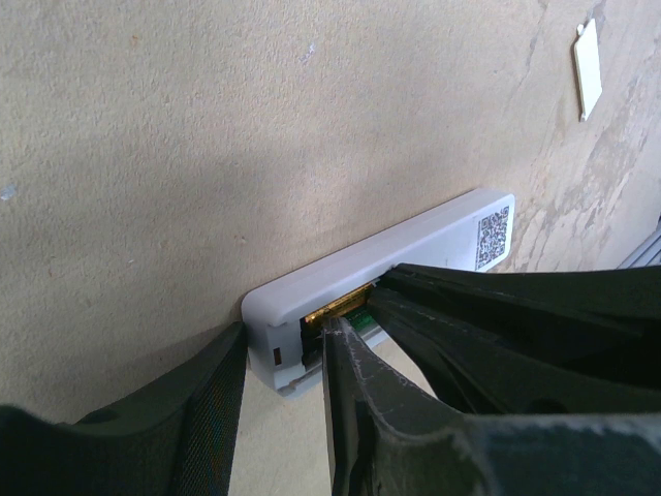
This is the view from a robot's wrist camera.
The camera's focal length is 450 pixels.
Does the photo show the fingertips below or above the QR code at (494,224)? Below.
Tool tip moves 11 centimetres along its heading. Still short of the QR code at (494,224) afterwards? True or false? False.
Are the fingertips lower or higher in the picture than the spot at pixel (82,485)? Higher.
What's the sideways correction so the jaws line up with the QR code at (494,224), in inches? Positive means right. +3.7
